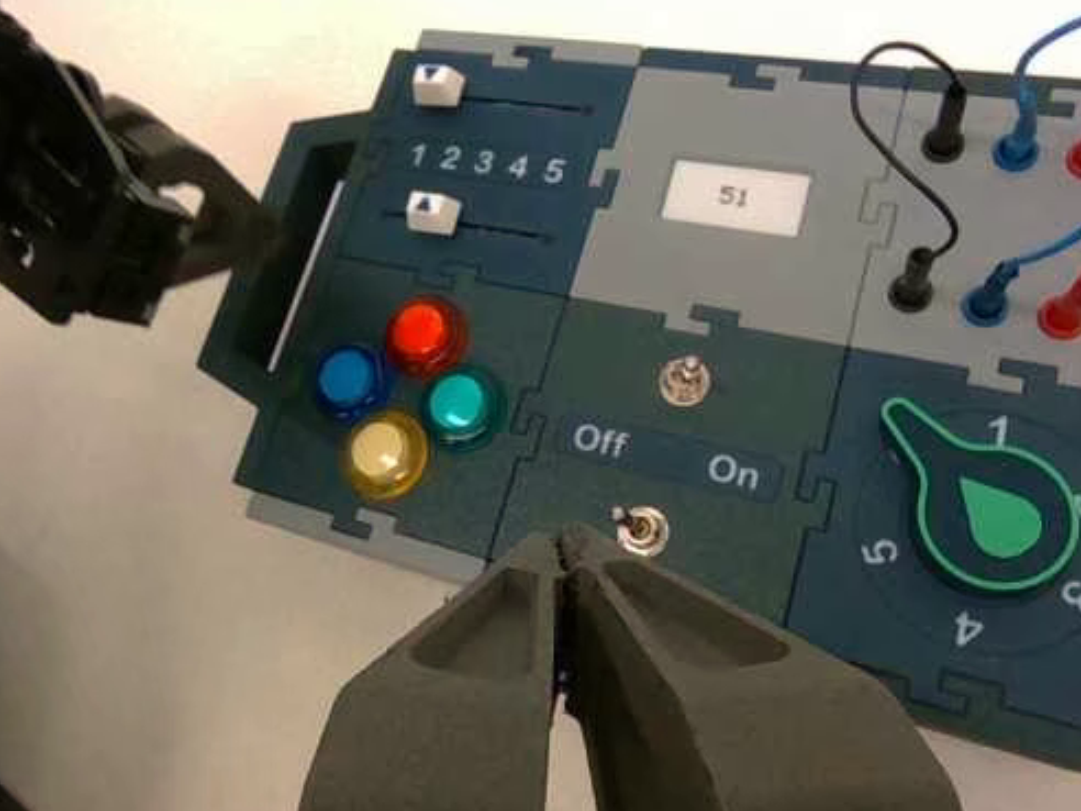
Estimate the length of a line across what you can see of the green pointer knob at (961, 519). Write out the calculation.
Physical size ≈ 4.0 cm
Edge pixels: (940, 570), (993, 445)
Size in the image = √((993 − 940)² + (570 − 445)²) = 136 px
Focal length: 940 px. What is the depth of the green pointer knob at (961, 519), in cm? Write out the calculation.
Depth = focal length × physical size ÷ size in the image = 940 × 4.0 ÷ 136 = 27.6 cm
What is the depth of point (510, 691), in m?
0.08
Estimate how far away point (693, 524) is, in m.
0.31
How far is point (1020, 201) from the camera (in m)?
0.31
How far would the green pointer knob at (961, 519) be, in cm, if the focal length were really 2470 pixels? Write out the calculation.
Depth = focal length × physical size ÷ size in the image = 2470 × 4.0 ÷ 136 = 72.6 cm
